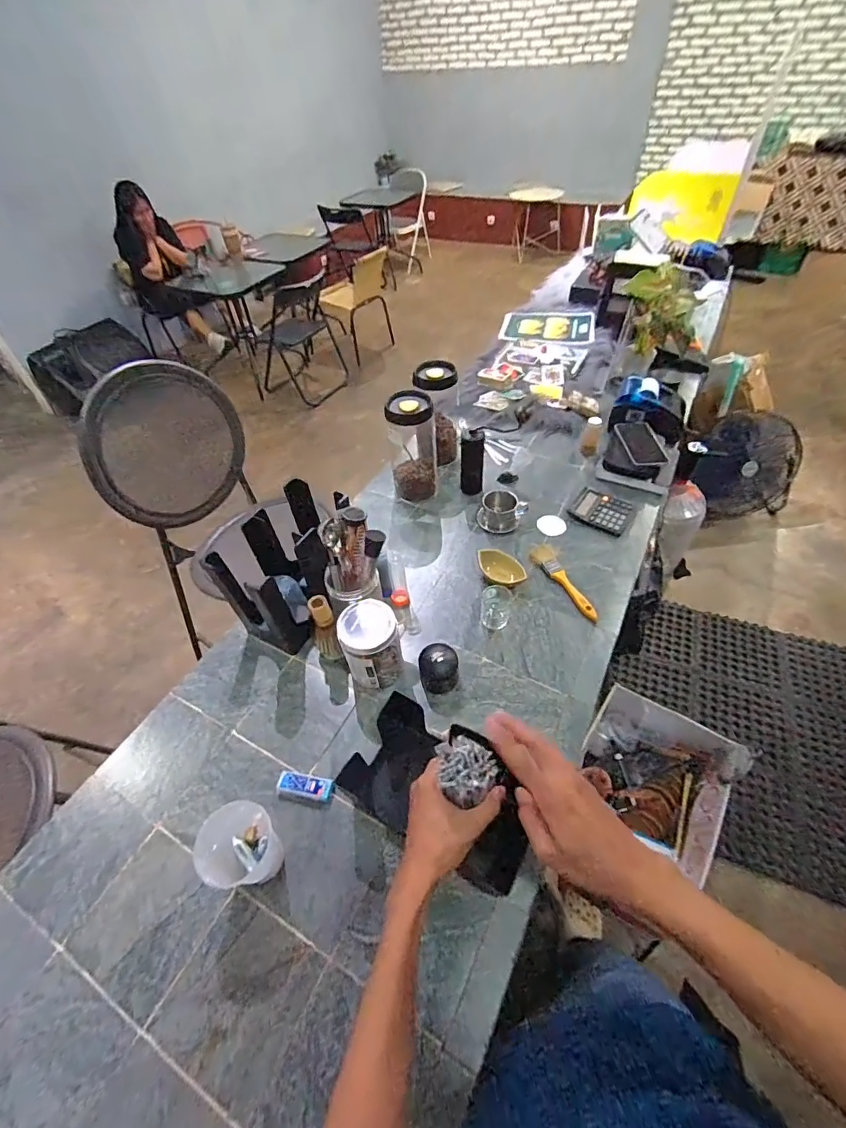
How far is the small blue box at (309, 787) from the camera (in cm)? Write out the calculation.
Endpoints: (277, 782), (334, 793)
True span: about 8.2 cm
Span in the image = sqrt((334 - 277)^2 + (793 - 782)^2) = 58 px
Focal length: about 460 px
Distance from the camera = focal length * true span / span in the image = 460 * 8.2 / 58 = 65.0 cm
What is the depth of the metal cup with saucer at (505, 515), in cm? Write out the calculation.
Endpoints: (477, 510), (527, 510)
True span: about 10.8 cm
Span in the image = 527 - 477 = 50 px
Distance from the camera = focal length * true span / span in the image = 460 * 10.8 / 50 = 99.4 cm
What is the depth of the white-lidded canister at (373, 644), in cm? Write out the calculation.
Endpoints: (369, 598), (369, 690)
True span: about 14.8 cm
Span in the image = 690 - 598 = 92 px
Distance from the camera = focal length * true span / span in the image = 460 * 14.8 / 92 = 74.0 cm
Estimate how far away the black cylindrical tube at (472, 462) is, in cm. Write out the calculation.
Endpoints: (472, 429), (472, 497)
True span: about 15.4 cm
Span in the image = 497 - 429 = 68 px
Distance from the camera = focal length * true span / span in the image = 460 * 15.4 / 68 = 104.2 cm
